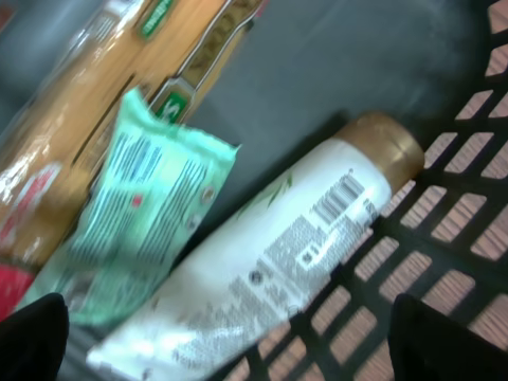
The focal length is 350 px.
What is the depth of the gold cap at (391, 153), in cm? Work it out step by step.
Physical size ~ 4.4 cm
Opposite edges: (356, 120), (415, 176)
Size in the image = sqrt((415 - 356)**2 + (176 - 120)**2) = 81 px
Distance from the camera = focal length * physical size / size in the image = 350 * 4.4 / 81 = 19.0 cm
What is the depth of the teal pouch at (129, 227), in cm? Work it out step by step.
Physical size ~ 12.0 cm
Opposite edges: (82, 323), (180, 126)
Size in the image = sqrt((180 - 82)**2 + (323 - 126)**2) = 220 px
Distance from the camera = focal length * physical size / size in the image = 350 * 12.0 / 220 = 19.1 cm
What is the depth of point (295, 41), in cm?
21.6
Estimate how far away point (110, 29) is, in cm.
15.6
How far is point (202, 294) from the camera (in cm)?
18.9
